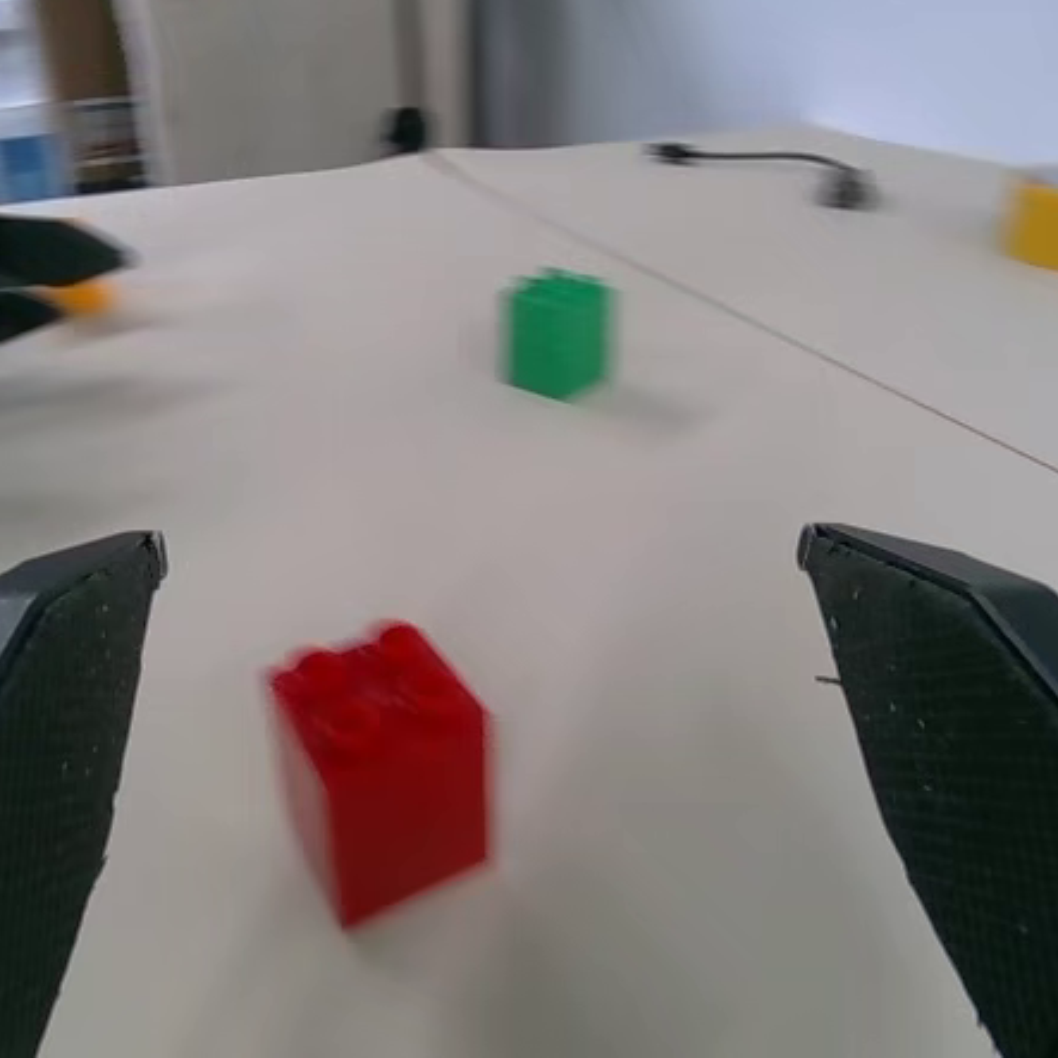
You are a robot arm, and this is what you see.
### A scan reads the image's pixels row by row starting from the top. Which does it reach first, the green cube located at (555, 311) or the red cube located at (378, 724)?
The green cube

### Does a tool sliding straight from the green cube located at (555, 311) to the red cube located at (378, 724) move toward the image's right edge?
No

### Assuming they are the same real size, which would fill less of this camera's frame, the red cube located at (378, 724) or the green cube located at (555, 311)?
The green cube

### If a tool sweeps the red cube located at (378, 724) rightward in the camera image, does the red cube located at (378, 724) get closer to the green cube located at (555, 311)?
Yes

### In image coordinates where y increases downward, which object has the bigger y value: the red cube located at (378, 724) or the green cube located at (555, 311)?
The red cube

